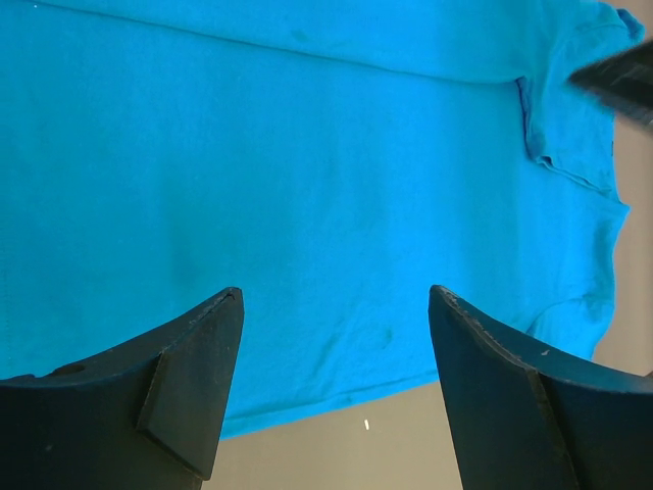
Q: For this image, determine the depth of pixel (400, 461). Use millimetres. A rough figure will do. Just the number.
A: 307
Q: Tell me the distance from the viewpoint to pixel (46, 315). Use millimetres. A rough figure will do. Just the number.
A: 182
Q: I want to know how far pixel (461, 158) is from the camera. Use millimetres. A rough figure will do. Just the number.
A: 333
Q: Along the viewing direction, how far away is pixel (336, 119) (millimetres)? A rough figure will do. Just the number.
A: 265
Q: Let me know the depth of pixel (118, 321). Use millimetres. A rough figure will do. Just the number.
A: 198
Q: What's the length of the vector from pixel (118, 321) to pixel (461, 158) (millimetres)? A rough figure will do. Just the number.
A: 278
